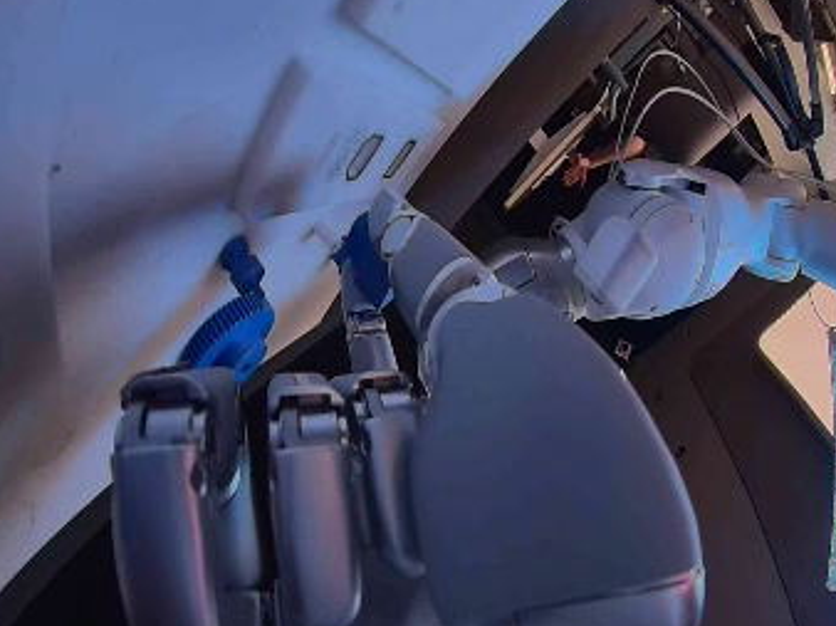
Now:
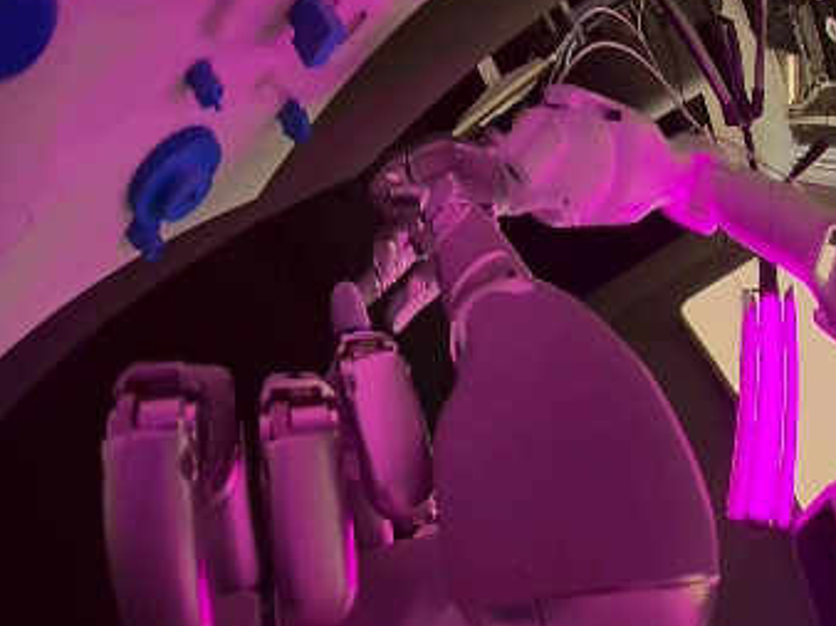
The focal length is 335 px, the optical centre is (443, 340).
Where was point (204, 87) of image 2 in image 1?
[241, 273]
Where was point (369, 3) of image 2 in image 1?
[416, 129]
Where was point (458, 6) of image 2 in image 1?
[509, 97]
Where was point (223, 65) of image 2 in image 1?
[261, 237]
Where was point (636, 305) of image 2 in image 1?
[710, 345]
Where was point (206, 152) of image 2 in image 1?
[258, 320]
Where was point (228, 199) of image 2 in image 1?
[289, 335]
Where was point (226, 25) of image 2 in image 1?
[252, 207]
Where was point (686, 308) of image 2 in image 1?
[763, 341]
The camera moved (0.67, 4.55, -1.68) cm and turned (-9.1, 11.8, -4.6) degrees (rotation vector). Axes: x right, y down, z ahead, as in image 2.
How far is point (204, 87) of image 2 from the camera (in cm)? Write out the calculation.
Match in image 1: (241, 273)
Lens distortion: too large to triangulate
Depth ~ 11.4 cm
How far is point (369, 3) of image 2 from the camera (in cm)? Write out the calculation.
Match in image 1: (416, 129)
Lens distortion: too large to triangulate
Depth ~ 16.2 cm
